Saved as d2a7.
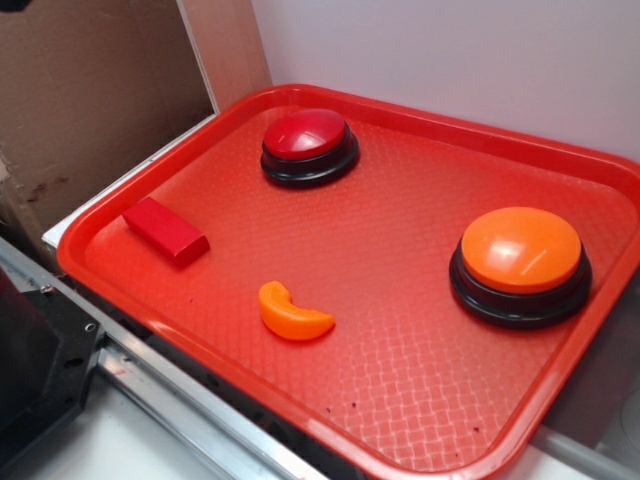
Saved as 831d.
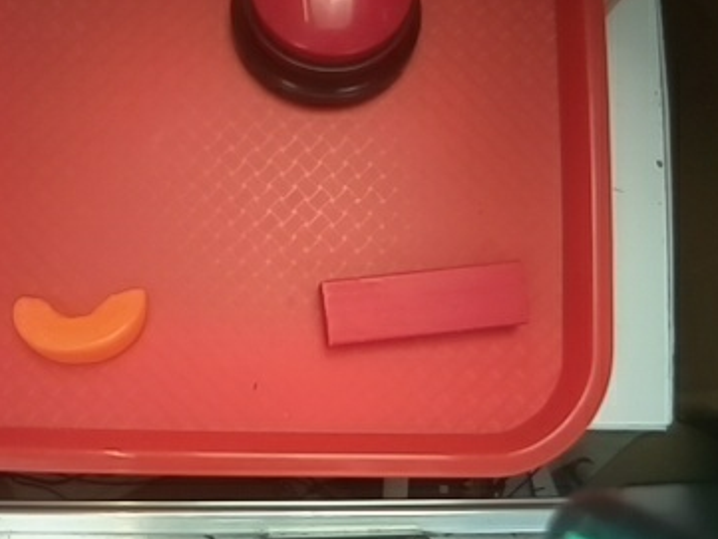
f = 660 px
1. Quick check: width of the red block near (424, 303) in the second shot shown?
around 0.028 m
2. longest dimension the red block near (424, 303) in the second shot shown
around 0.090 m
